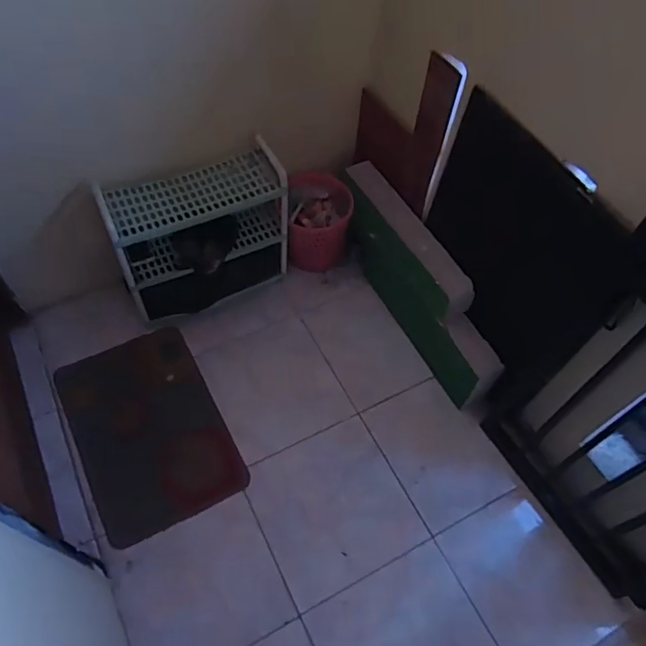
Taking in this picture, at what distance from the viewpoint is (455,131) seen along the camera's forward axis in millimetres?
1469

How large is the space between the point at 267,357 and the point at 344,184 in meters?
0.643

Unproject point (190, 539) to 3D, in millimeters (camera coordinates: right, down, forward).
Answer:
(-359, 589, 1467)

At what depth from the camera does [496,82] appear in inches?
51.97

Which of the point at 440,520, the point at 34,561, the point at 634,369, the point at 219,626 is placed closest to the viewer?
the point at 34,561

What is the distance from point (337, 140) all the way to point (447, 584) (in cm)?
139.9

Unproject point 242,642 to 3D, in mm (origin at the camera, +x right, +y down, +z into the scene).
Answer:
(-199, 786, 1328)

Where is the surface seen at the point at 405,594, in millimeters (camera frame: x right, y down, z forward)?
(216, 717, 1421)

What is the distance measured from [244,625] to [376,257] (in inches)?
46.21

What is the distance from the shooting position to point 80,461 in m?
1.545

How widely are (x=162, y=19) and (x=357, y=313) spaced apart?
106.0cm

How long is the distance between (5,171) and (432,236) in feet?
3.926

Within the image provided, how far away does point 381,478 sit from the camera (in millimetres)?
1547

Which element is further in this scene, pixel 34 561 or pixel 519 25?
pixel 519 25

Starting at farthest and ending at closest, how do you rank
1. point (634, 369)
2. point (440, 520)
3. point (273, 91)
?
point (273, 91) → point (440, 520) → point (634, 369)

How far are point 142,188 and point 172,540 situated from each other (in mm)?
992

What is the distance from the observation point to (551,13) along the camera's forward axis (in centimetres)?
115.4

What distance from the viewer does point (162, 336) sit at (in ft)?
5.676

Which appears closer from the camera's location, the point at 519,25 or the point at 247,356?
the point at 519,25

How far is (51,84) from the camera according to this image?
136.9 cm

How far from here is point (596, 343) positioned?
123.7 cm

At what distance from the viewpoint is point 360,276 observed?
1.960m

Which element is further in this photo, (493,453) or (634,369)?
(493,453)
